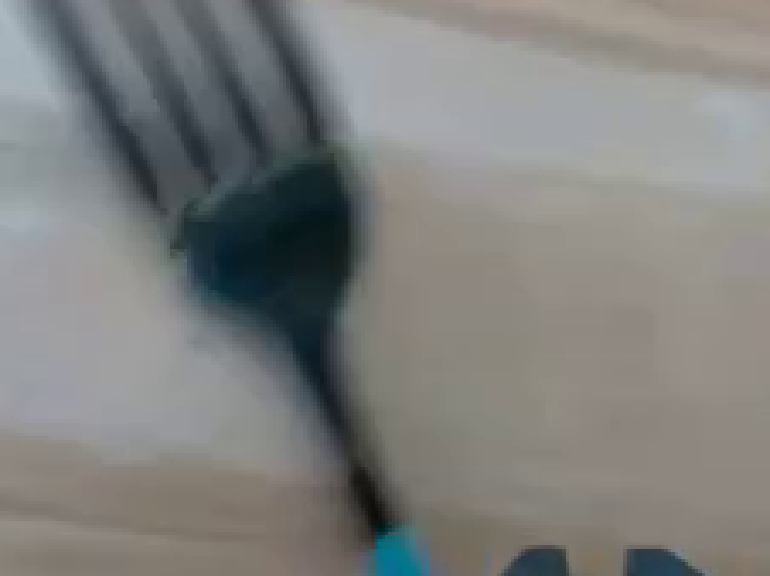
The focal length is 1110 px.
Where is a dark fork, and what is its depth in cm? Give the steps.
Pixel: (223, 148)
Endpoints: (170, 232), (338, 141)
Span in pixels = sqrt((338 - 170)**2 + (232 - 141)**2) = 191 px
Real span ~ 2.1 cm
Distance from the camera = focal length * real span / span in pixels = 1110 * 2.1 / 191 = 12.2 cm
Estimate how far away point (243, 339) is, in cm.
12.1
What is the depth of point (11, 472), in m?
0.12
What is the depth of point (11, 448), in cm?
12.1
